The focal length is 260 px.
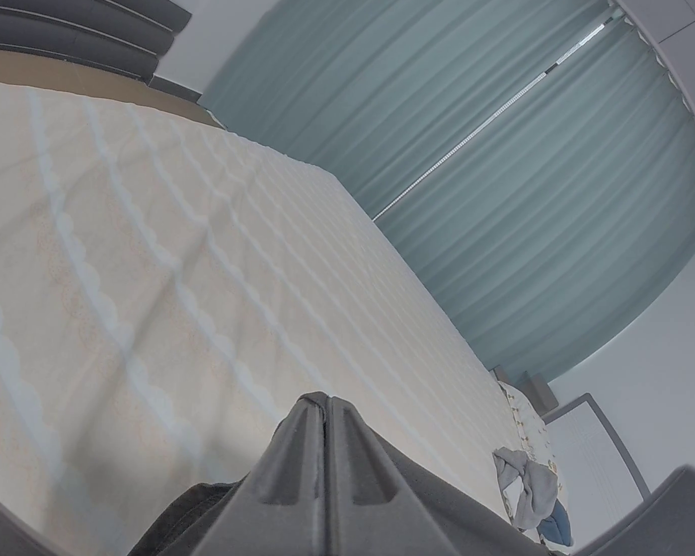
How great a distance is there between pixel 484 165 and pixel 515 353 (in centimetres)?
121.2

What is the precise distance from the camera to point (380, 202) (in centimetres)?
150.8

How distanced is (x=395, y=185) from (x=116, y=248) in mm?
1472

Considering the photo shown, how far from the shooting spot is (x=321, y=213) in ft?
2.30

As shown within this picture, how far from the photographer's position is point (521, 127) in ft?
3.96

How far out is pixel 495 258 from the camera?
4.700 feet

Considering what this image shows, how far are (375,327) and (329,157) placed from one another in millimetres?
1331

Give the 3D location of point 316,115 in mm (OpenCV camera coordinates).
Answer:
(-179, -1035, 1482)

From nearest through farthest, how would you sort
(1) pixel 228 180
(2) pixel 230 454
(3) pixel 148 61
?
(2) pixel 230 454, (1) pixel 228 180, (3) pixel 148 61

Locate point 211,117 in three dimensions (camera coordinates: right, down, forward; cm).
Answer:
(-111.3, -134.7, 177.6)

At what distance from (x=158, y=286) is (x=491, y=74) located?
5.976 feet

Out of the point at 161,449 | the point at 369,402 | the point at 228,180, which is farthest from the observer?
the point at 228,180

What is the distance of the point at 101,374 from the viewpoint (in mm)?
117

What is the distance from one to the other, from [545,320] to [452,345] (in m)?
0.99

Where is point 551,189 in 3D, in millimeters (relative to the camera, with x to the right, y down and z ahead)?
(1189, -494, 1254)

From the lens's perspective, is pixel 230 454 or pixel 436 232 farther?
pixel 436 232

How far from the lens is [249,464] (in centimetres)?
16.4

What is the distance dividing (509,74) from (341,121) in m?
1.05

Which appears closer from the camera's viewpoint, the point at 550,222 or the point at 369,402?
the point at 369,402

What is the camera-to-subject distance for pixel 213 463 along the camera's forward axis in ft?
0.47

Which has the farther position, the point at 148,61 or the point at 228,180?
the point at 148,61

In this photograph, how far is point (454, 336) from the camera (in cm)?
114.1

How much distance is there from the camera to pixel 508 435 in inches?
34.13
